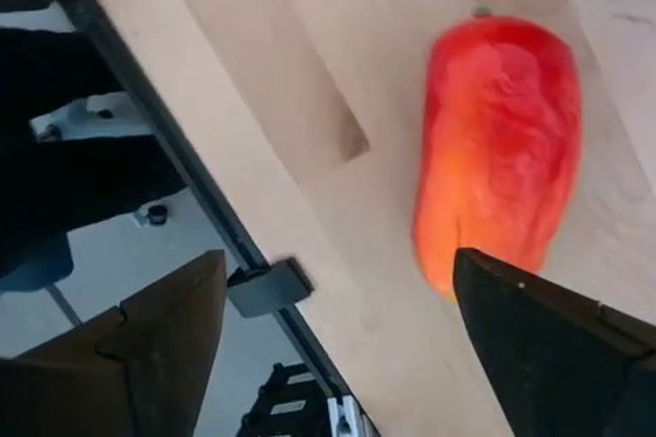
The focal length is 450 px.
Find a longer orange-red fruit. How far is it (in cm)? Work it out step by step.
Position in the image: (504, 119)
Opposite edges: (422, 152), (576, 166)
Size in the image = √((576 − 422)² + (166 − 152)²) = 155 px
Physical size ≈ 4.9 cm
Depth = focal length × physical size ÷ size in the image = 450 × 4.9 ÷ 155 = 14.2 cm
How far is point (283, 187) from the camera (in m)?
0.240
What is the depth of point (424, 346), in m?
0.247
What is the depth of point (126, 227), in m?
1.384
